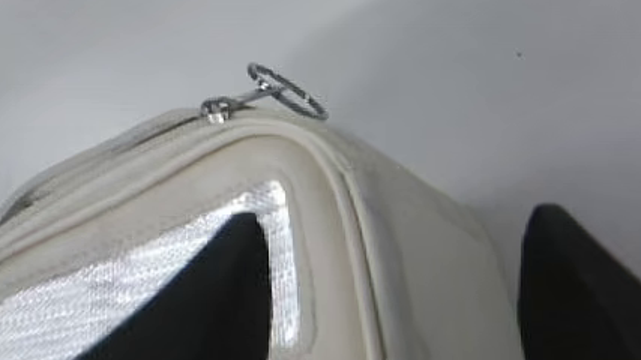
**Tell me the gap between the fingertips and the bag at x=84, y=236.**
I estimate 11.1 cm.

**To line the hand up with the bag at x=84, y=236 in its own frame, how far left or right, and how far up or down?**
The gripper should go 8.1 cm to the left and 3.7 cm down.

